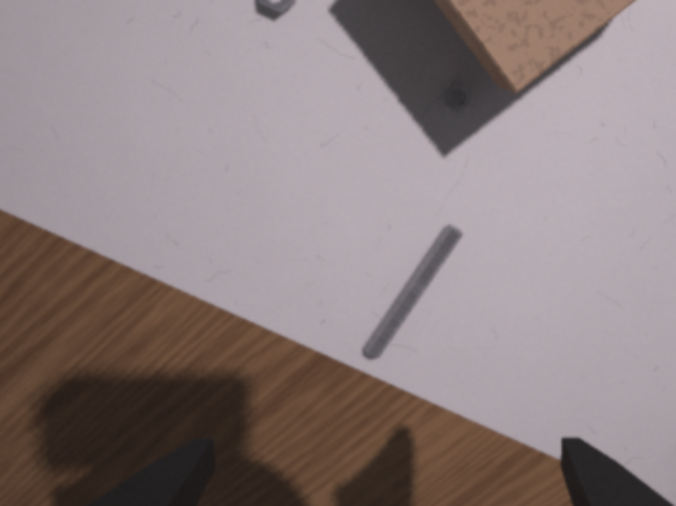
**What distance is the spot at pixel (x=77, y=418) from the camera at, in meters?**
I'd estimate 0.304m.

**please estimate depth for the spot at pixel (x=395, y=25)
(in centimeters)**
Estimated at 23.0cm.

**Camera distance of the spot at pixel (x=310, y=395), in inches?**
11.1in or so.

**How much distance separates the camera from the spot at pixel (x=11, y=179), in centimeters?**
That's 27.3cm.

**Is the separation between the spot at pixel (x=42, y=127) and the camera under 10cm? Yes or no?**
no

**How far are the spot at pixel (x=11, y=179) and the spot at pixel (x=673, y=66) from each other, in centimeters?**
I get 26.9cm.

